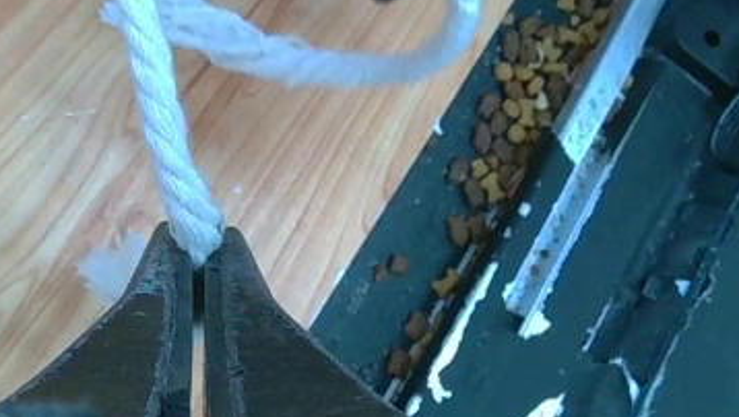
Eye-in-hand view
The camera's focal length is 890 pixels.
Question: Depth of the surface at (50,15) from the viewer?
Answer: Approx. 24.2 cm

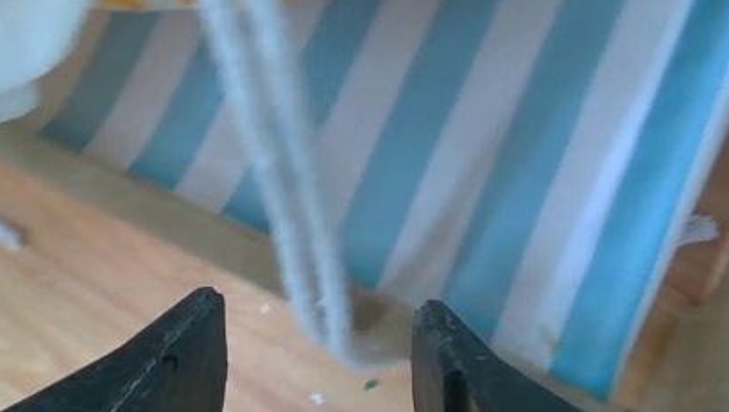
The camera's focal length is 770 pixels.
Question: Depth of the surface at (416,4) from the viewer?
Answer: Approx. 26.8 cm

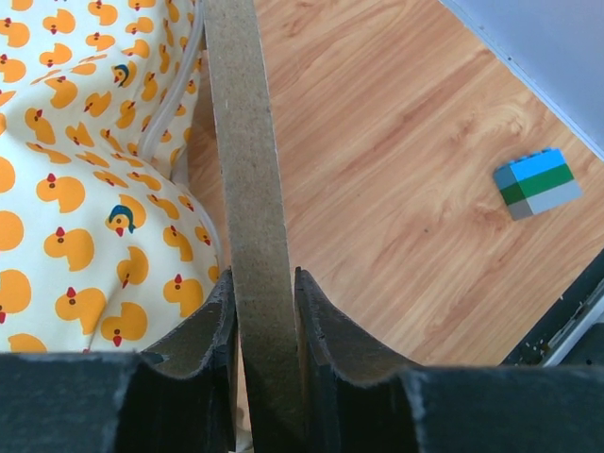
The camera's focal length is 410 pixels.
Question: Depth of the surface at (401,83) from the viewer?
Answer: Approx. 48.5 cm

